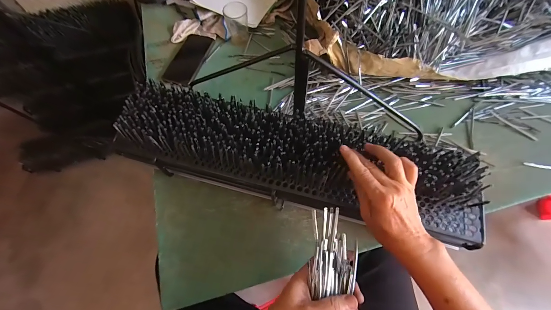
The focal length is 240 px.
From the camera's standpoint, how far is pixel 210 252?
0.44 m

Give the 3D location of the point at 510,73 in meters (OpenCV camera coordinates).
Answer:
(0.512, -0.178, 0.532)

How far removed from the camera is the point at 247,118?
1.307 feet

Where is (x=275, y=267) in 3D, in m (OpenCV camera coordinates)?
(0.000, 0.199, 0.432)

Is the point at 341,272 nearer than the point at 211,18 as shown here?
Yes

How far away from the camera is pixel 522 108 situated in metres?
0.53

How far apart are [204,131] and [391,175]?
0.917ft

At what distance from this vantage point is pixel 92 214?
43.25 inches

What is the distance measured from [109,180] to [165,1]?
0.87 m

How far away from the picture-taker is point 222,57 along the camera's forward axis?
62.1 centimetres

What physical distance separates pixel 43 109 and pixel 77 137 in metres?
0.17

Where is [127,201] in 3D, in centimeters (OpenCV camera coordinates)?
(-68.3, 21.6, 112.9)

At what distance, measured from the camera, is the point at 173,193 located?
0.48 meters

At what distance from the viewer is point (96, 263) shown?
3.310 ft

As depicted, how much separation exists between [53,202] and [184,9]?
103.1 centimetres

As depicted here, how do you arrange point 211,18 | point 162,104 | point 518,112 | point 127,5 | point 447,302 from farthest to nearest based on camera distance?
1. point 127,5
2. point 211,18
3. point 518,112
4. point 162,104
5. point 447,302

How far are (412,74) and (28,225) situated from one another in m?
1.49

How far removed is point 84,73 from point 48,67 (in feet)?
0.37

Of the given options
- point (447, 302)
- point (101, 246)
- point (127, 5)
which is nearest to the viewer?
point (447, 302)

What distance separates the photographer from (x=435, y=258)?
0.913 ft

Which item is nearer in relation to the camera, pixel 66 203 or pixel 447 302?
pixel 447 302

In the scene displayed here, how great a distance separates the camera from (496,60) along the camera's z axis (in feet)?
1.83

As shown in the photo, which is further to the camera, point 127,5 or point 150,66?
point 127,5
